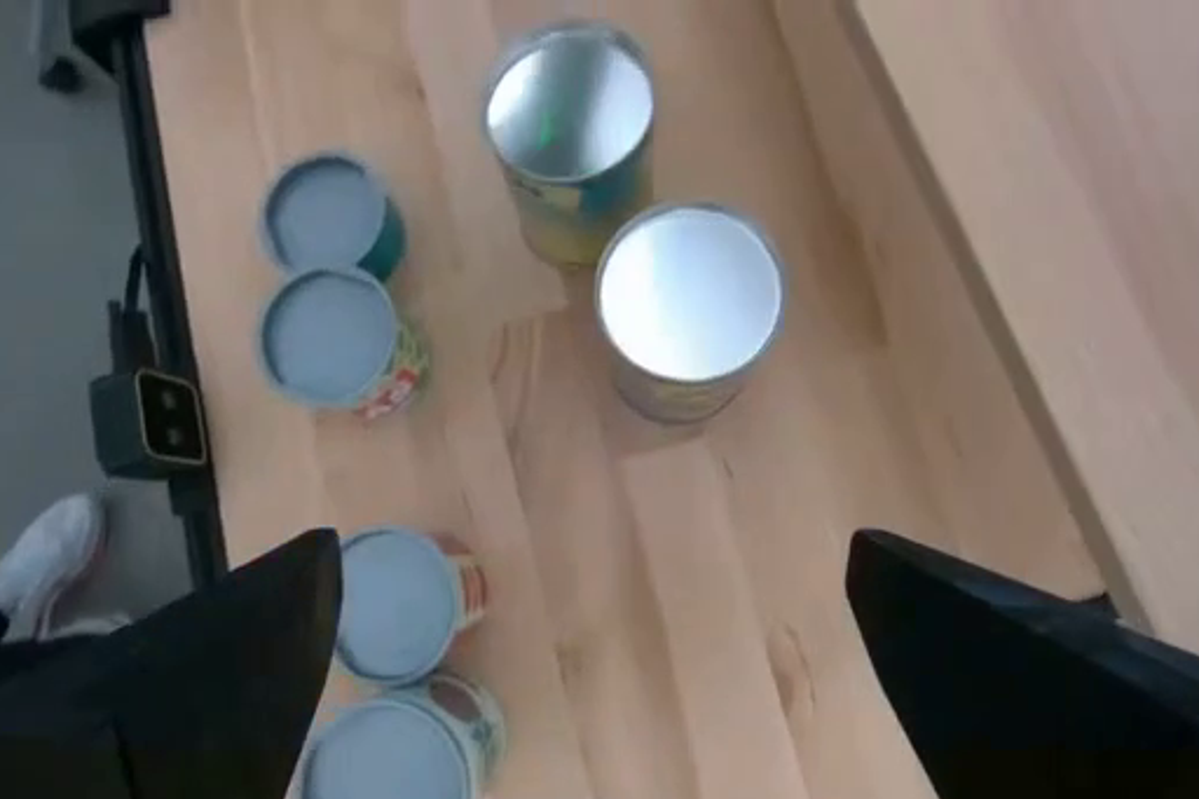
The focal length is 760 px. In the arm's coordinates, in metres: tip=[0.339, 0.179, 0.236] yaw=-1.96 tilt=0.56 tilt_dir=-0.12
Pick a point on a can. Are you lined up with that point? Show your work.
Can: at (570, 97)
Spot straight below the gripper: (643, 562)
Error right in the image ≈ -0.023 m
Error up in the image ≈ 0.174 m
Image right, in the arm's axes = (cos(yaw), sin(yaw)) = (cos(-1.96), sin(-1.96)) = (-0.379, -0.925)
Image up, in the arm's axes = (-sin(yaw), cos(yaw)) = (0.925, -0.379)
Move = error right × image right + error up × image up = -0.023 × (-0.379, -0.925) + 0.174 × (0.925, -0.379) = (0.170, -0.045) m
Goal = tip + move = (0.339, 0.179) + (0.170, -0.045) = (0.509, 0.134) m
Distance to move = √(0.170² + (-0.045)²) = 0.176 m
Lined up (within 0.02 m)? 0.176 ≥ 0.02, so no
